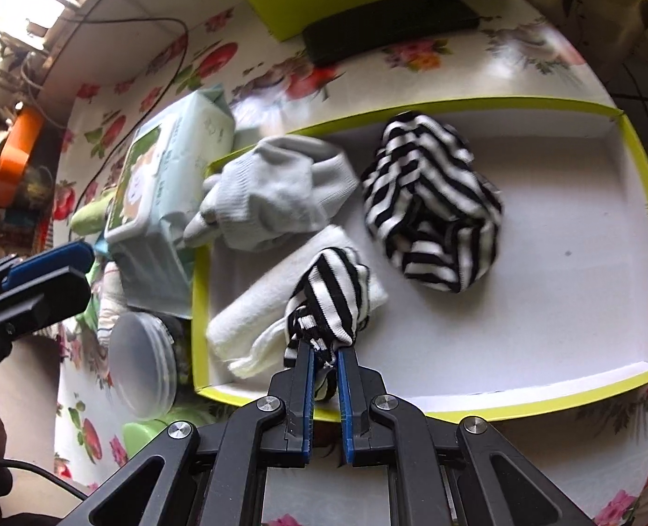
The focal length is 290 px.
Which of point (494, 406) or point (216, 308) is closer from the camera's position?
point (494, 406)

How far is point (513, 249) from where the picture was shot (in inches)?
5.03

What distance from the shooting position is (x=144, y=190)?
15.6 centimetres

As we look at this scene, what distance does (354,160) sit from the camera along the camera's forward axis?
15.9cm

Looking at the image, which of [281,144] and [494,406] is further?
[281,144]

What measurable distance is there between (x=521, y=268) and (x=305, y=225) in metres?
0.117

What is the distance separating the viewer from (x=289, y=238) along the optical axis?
0.159m

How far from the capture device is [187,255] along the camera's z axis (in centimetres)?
16.4

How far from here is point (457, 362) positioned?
5.08 inches

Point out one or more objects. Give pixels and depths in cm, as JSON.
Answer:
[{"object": "shallow yellow-edged box", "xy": [556, 389], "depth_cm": 10.1}, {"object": "bunched black-and-white striped sock", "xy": [430, 207], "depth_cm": 12.4}, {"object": "grey glove", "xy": [271, 189], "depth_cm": 13.8}, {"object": "folded white towel", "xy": [248, 319], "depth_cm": 15.0}]

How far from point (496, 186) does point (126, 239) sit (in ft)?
0.760

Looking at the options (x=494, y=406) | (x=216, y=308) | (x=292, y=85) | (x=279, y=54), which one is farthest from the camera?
(x=279, y=54)

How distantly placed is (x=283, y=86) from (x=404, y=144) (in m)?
0.156

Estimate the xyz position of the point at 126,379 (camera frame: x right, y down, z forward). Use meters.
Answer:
(-0.131, 0.076, 0.146)

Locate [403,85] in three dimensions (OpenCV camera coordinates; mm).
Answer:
(58, -131, 176)

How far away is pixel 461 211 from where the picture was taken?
117mm

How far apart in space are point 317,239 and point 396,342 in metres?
0.068

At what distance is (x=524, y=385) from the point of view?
112 millimetres
